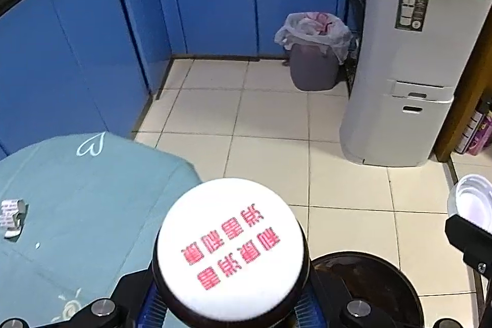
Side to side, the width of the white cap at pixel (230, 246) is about 0.042 m.
